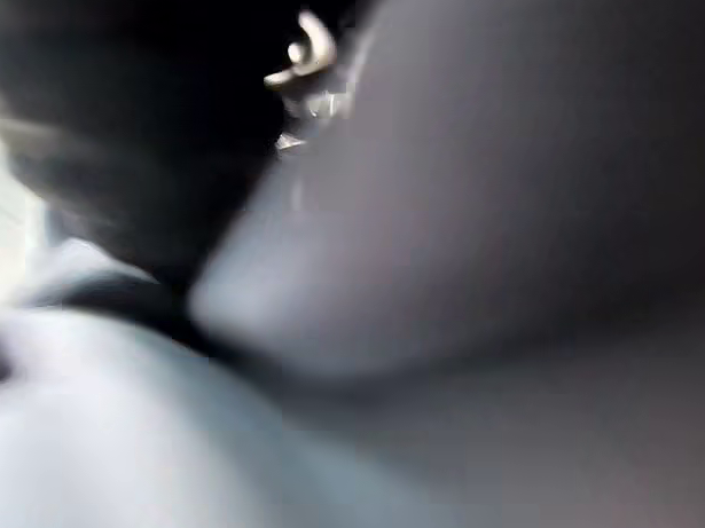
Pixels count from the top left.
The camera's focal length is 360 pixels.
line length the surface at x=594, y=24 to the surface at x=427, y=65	3.3 centimetres
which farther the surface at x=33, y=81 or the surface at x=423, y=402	The surface at x=33, y=81
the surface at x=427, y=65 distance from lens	6.2 centimetres
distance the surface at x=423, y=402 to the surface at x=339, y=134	5.1 centimetres
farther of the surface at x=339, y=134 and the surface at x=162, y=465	The surface at x=339, y=134
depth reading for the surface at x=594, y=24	6.8 centimetres
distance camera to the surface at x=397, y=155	7.6 centimetres
